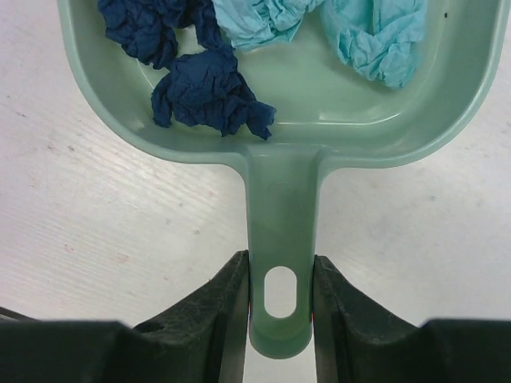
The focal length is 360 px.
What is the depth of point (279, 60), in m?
0.14
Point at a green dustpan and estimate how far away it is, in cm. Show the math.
Position in the image: (340, 120)
Opposite edges: (284, 45), (284, 357)
Apparent size = 357 - 45 = 312 px
Actual size ~ 12.4 cm
Distance from the camera = focal length * actual size / apparent size = 360 * 12.4 / 312 = 14.3 cm
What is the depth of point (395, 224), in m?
0.25
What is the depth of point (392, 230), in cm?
25.2
